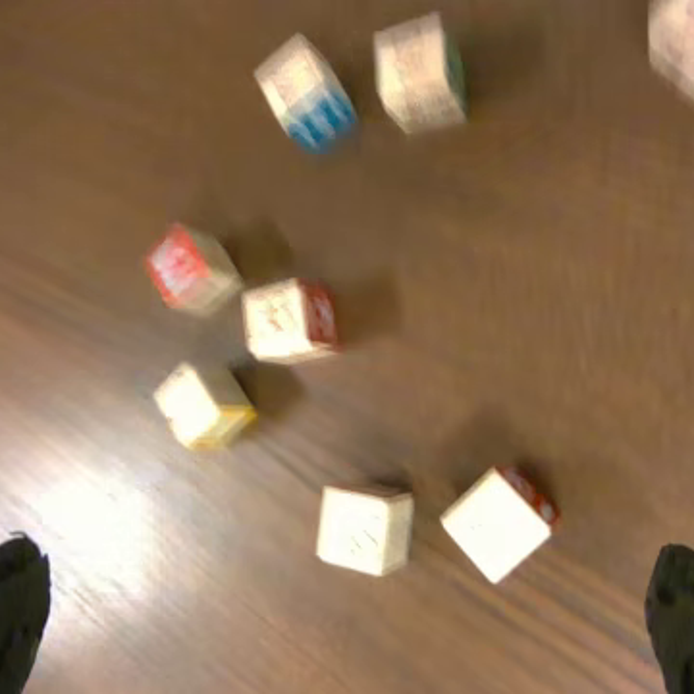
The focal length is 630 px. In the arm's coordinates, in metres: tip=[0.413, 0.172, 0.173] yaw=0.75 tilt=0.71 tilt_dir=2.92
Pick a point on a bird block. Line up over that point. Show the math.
Bird block: at (502, 519)
Spot straight below the gripper: (531, 491)
Offset right in the picture ≈ -0.009 m
Offset up in the picture ≈ -0.010 m
Picture right, in the arm's axes = (cos(yaw), sin(yaw)) = (cos(0.75), sin(0.75)) = (0.732, 0.682)
Picture up, in the arm's axes = (-sin(yaw), cos(yaw)) = (-0.682, 0.732)
Move = offset right * picture right + offset up * picture up = -0.009 * (0.732, 0.682) + (-0.010) * (-0.682, 0.732) = (0.000, -0.013) m
Target = tip + move = (0.413, 0.172) + (0.000, -0.013) = (0.413, 0.159) m
Distance to move = sqrt(0.000^2 + (-0.013)^2) = 0.013 m
Already lined up (within 0.02 m)? 0.013 < 0.02, so yes
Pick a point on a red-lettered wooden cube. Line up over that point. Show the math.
Red-lettered wooden cube: at (189, 266)
Spot straight below the gripper: (531, 491)
Offset right in the picture ≈ -0.161 m
Offset up in the picture ≈ 0.104 m
Picture right, in the arm's axes = (cos(yaw), sin(yaw)) = (cos(0.75), sin(0.75)) = (0.732, 0.682)
Picture up, in the arm's axes = (-sin(yaw), cos(yaw)) = (-0.682, 0.732)
Move = offset right * picture right + offset up * picture up = -0.161 * (0.732, 0.682) + 0.104 * (-0.682, 0.732) = (-0.189, -0.034) m
Target = tip + move = (0.413, 0.172) + (-0.189, -0.034) = (0.224, 0.138) m
Distance to move = sqrt((-0.189)^2 + (-0.034)^2) = 0.192 m
Already lined up (within 0.02 m)? 0.192 >= 0.02, so no
